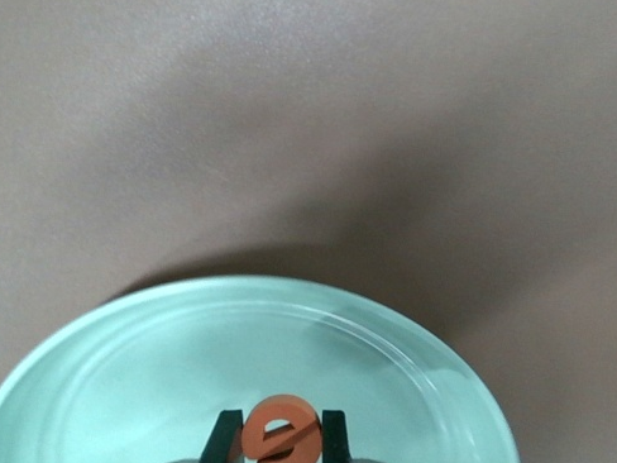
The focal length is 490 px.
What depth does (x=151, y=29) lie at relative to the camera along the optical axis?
0.491 feet

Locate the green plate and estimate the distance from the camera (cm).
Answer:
(92,381), 17.0 cm

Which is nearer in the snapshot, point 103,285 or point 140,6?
point 140,6

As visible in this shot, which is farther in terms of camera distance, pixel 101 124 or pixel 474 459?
pixel 474 459

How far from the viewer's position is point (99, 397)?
173mm

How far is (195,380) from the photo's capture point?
0.176 metres

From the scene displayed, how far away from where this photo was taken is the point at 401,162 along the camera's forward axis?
0.164m

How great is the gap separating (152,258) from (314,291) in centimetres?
6.0

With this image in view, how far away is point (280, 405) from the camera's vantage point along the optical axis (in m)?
0.148

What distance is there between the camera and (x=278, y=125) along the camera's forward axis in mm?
159

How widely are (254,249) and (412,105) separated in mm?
71

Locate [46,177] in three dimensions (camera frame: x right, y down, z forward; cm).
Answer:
(-8.5, -1.7, 16.0)

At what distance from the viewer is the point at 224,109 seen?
15.7 centimetres

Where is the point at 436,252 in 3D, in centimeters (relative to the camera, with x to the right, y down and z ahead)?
(4.5, 0.7, 17.3)

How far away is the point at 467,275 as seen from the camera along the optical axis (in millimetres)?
175

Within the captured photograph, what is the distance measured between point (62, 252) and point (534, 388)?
7.22 inches

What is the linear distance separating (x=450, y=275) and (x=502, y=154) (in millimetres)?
45
